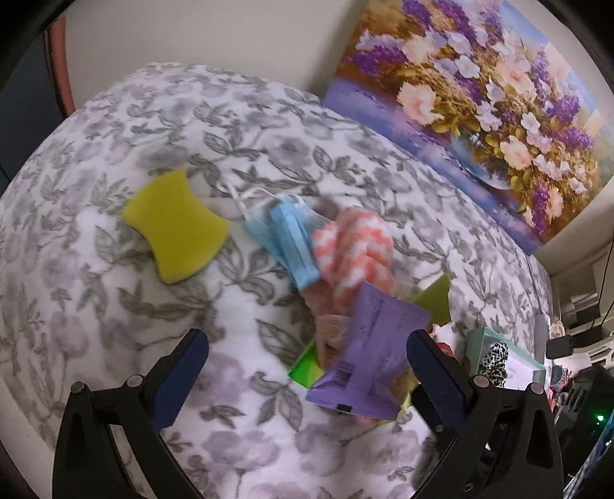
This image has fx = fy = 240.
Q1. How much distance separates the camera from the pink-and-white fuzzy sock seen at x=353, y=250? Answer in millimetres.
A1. The camera sees the pink-and-white fuzzy sock seen at x=353, y=250 at a depth of 189 mm.

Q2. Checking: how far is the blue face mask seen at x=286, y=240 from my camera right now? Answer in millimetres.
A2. The blue face mask seen at x=286, y=240 appears at a camera distance of 206 mm.

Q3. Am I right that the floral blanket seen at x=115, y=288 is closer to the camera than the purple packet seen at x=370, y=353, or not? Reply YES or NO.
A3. NO

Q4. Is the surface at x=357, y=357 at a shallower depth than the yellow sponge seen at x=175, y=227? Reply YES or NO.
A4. YES

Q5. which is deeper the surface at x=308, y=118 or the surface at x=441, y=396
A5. Of the surface at x=308, y=118 and the surface at x=441, y=396, the one with the larger depth is the surface at x=308, y=118.

